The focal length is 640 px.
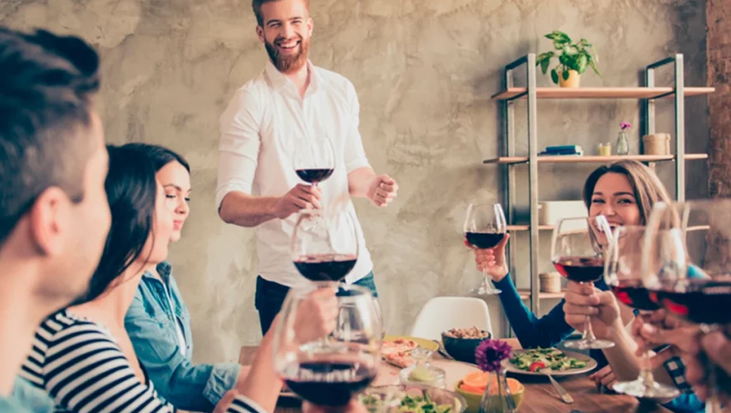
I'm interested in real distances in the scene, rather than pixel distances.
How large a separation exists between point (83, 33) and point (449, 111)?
2.23 m

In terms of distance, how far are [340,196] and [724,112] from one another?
9.25 ft

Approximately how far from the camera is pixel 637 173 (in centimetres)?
200

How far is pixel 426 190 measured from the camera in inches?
160

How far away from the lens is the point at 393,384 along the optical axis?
1445mm

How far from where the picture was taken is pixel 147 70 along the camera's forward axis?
388 cm

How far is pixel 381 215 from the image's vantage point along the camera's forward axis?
4.02 meters

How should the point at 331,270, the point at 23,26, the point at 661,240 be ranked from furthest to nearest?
the point at 23,26
the point at 331,270
the point at 661,240

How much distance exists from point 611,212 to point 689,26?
280 centimetres

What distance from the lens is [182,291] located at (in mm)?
3895

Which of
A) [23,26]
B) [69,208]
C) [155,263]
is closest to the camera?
[69,208]

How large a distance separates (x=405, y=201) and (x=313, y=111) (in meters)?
1.45

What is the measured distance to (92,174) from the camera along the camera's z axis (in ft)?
2.37

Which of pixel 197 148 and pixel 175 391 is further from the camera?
pixel 197 148

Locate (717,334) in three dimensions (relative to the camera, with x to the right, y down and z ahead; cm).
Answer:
(45, 16, 80)

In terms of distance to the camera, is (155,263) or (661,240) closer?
(661,240)

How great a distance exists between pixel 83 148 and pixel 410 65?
11.5 ft

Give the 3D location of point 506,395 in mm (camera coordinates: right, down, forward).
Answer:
(266, 358, 1199)

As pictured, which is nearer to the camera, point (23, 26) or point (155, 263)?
point (155, 263)

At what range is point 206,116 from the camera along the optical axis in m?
3.91

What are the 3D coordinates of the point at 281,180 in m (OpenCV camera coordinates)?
(-0.34, -0.11, 2.62)

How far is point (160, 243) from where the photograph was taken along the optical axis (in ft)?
4.86

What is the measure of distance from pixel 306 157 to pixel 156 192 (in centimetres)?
49
